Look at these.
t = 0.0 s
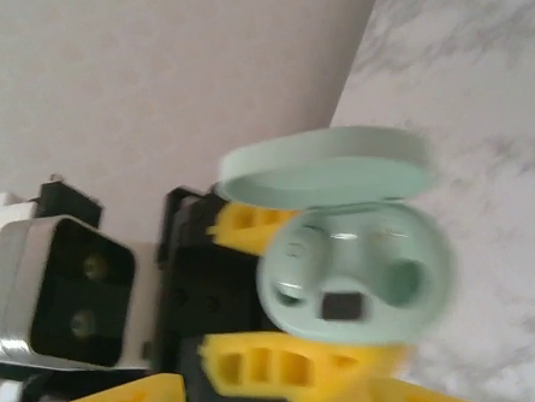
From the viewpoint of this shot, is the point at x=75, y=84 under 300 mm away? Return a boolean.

False

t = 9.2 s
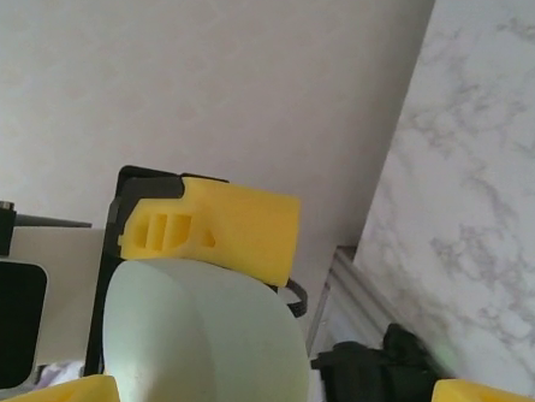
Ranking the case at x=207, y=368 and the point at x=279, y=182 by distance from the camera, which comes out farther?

The point at x=279, y=182

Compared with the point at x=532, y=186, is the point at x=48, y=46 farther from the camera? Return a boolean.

True

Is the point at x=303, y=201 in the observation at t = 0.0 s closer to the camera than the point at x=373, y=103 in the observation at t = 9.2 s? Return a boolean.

True

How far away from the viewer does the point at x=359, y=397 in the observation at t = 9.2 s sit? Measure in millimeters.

484 mm

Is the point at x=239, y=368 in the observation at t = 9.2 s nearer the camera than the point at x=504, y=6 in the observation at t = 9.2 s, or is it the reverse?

The point at x=239, y=368 in the observation at t = 9.2 s

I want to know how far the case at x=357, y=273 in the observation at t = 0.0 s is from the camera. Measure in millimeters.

131 mm

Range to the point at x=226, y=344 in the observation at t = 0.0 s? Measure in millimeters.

153 mm

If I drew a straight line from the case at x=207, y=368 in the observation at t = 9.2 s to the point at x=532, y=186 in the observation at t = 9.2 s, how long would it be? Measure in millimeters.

468 mm

